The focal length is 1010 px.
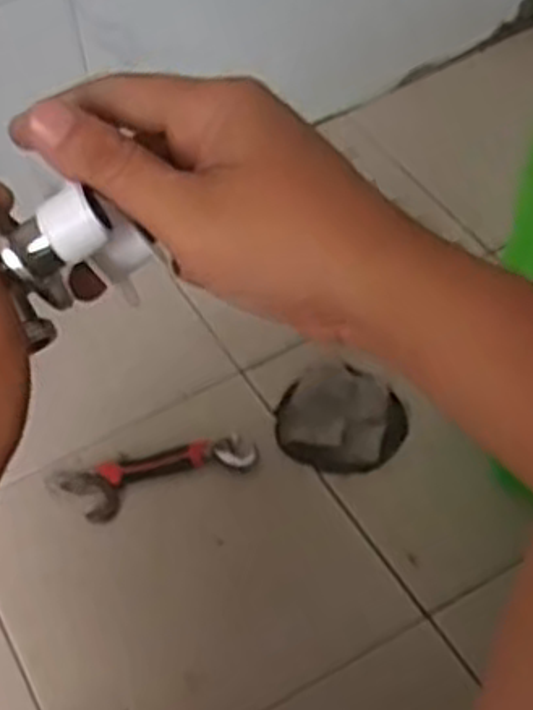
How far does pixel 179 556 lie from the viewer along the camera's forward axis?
86.0cm

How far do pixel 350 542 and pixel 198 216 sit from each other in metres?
0.57

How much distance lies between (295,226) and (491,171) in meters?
0.86

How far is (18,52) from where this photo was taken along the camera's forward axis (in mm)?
924

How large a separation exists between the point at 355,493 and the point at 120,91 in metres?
0.58

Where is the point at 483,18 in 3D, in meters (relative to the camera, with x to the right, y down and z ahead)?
(0.267, -0.414, 1.263)

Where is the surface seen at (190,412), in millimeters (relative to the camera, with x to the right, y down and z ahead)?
(-72, 55, 951)

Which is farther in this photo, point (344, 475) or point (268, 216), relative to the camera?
point (344, 475)

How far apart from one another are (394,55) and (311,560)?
662 mm

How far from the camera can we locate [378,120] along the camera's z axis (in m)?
1.24

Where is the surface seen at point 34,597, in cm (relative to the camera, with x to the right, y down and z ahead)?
(-19.4, 20.3, 83.4)

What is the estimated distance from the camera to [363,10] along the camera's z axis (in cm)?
116.6

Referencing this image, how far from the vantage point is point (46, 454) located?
969 mm

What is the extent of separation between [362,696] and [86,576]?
249 millimetres

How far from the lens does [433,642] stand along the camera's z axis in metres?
0.80

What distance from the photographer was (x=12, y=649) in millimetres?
806

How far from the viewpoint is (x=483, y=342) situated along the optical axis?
0.33 metres

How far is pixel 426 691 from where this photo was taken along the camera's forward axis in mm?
771
